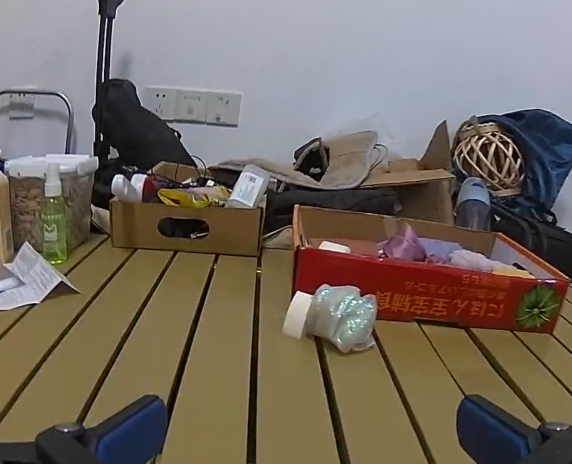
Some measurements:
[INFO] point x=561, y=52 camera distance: 118 centimeters.
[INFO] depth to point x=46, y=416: 27 centimeters.
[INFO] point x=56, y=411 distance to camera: 28 centimeters.
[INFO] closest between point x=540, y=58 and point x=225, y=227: Point x=225, y=227.
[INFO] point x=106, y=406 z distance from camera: 30 centimeters.
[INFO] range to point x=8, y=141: 118 centimeters.
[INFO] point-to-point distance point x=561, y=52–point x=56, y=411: 151 centimeters.
